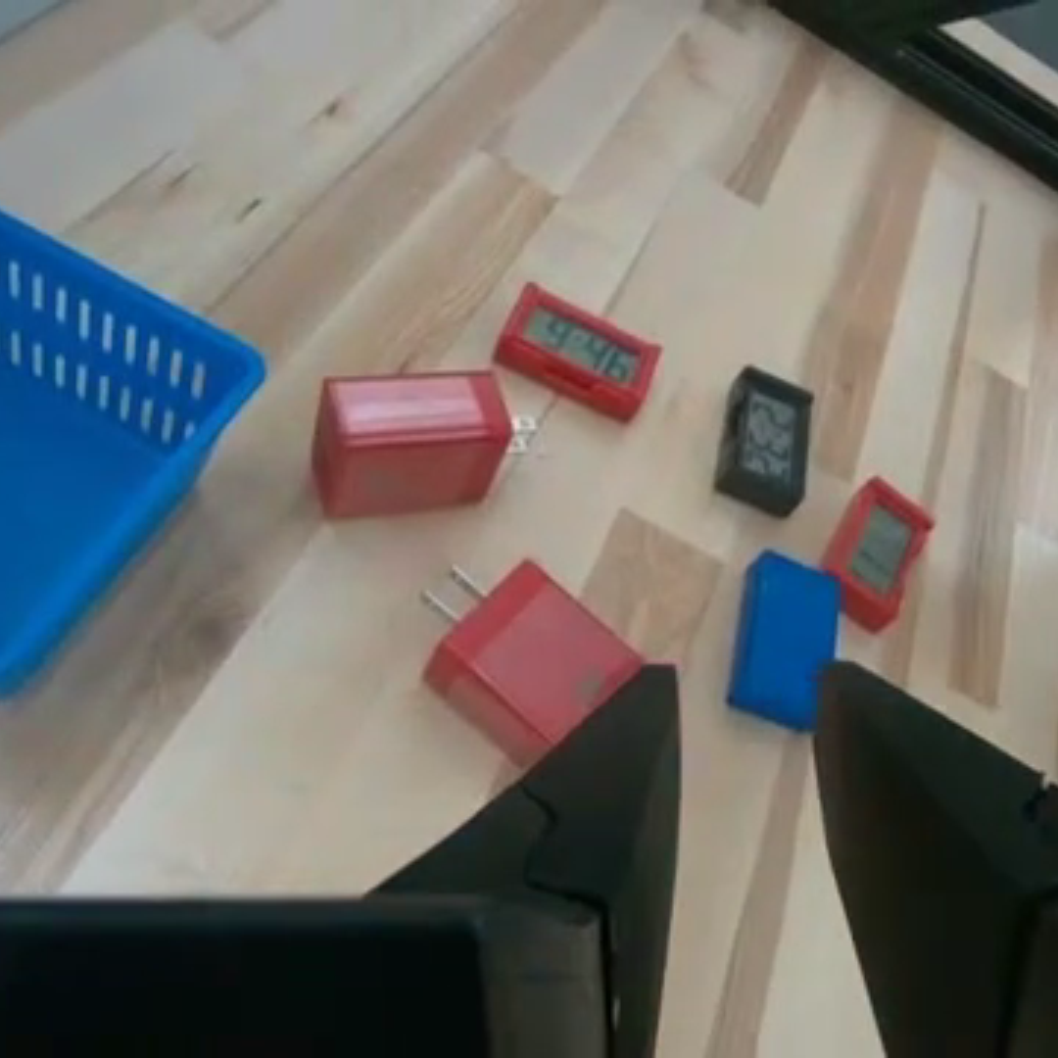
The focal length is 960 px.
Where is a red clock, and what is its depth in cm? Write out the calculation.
Pixel: (562, 348)
Endpoints: (510, 320), (647, 389)
Size in pixels = √((647 - 510)² + (389 - 320)²) = 153 px
Physical size ≈ 6.1 cm
Depth = focal length × physical size / size in pixels = 960 × 6.1 / 153 = 38.3 cm
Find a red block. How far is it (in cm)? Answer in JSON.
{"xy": [412, 436], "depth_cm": 29.6}
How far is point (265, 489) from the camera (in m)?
0.315
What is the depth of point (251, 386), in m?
0.266
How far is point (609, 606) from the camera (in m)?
0.348
